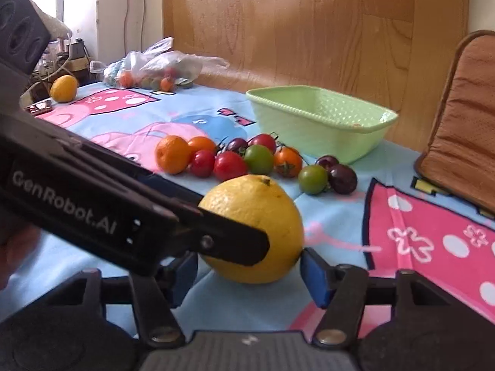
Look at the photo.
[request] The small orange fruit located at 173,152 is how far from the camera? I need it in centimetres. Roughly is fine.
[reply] 26
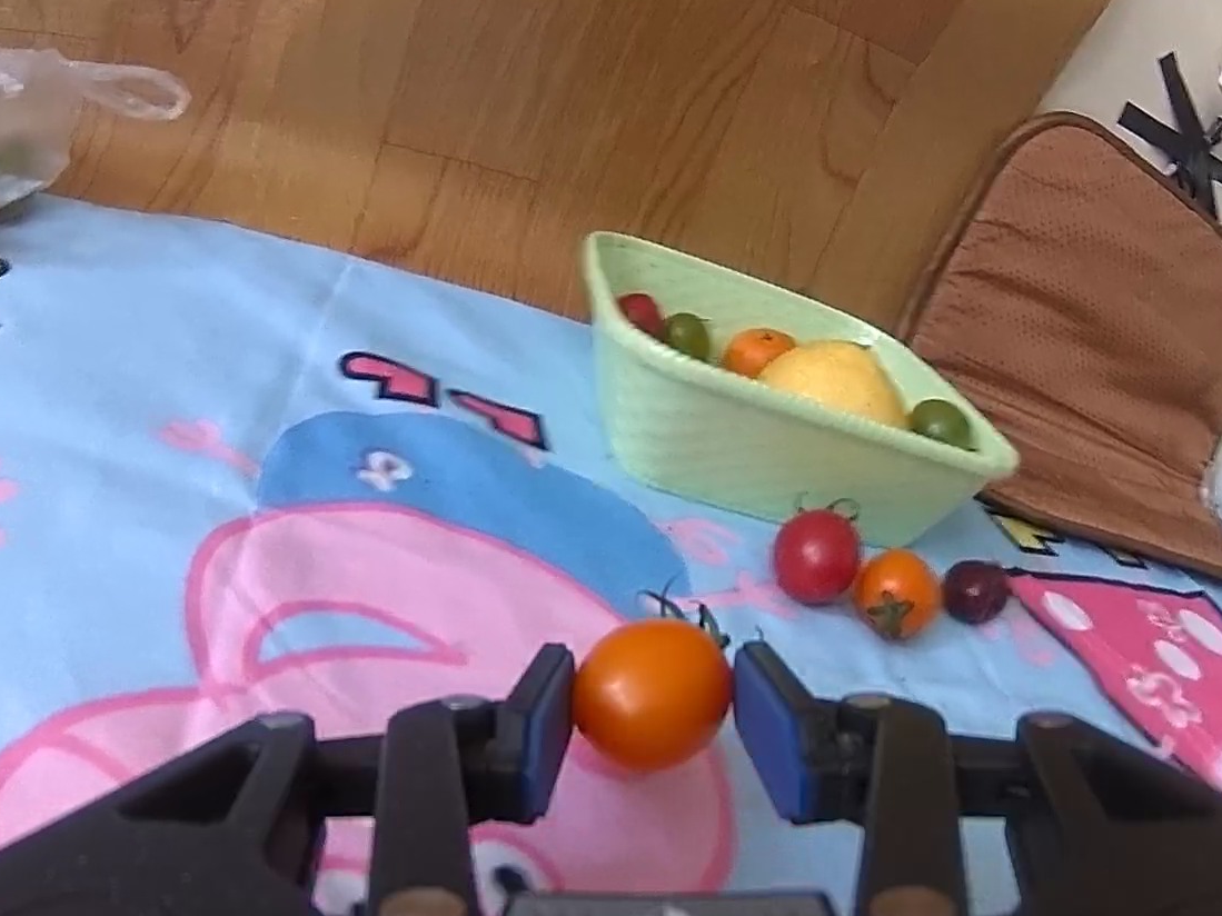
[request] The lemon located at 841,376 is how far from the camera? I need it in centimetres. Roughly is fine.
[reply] 30
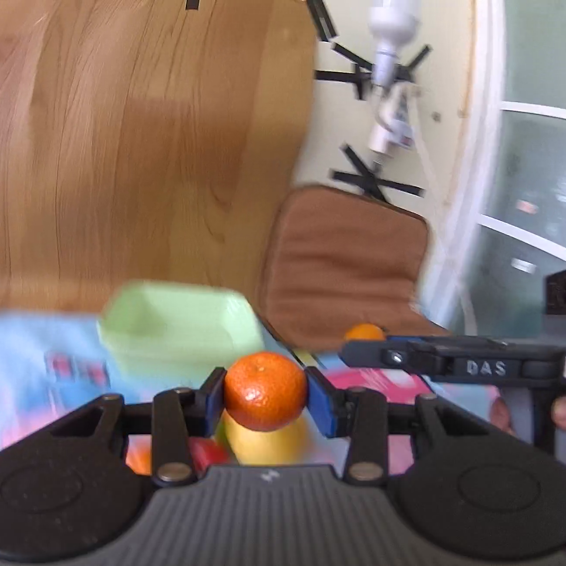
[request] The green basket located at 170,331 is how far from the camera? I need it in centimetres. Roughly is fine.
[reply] 43
